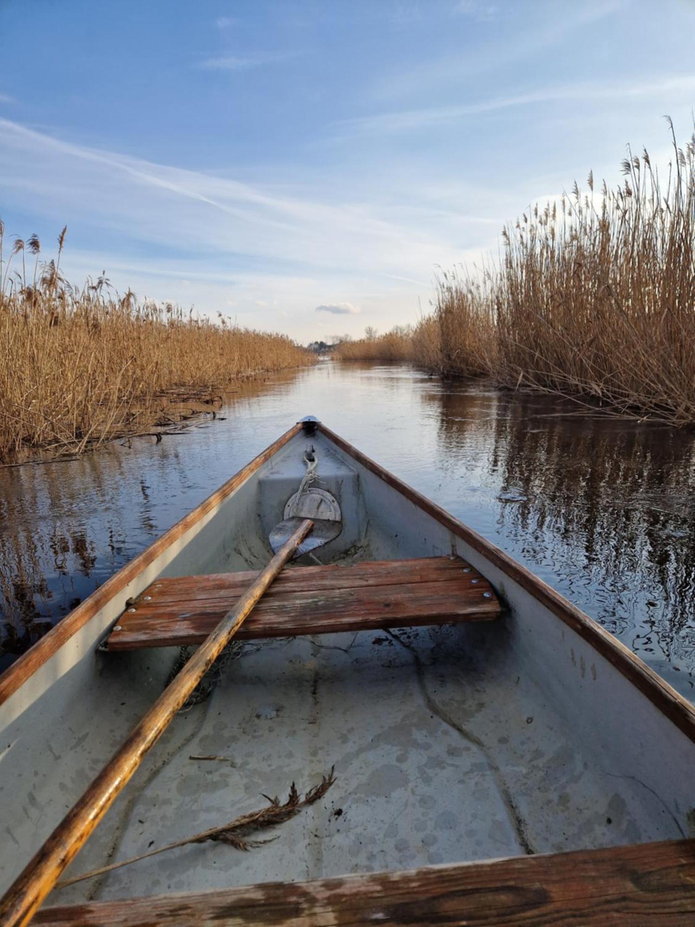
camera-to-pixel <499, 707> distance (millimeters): 1129
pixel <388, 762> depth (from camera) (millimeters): 1041
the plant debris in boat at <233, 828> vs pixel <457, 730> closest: plant debris in boat at <233, 828>
